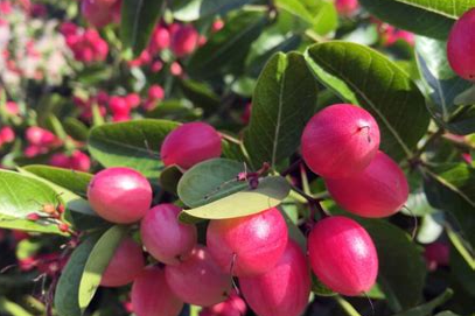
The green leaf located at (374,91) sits 24 centimetres from the camera.
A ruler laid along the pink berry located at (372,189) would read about 2 centimetres.
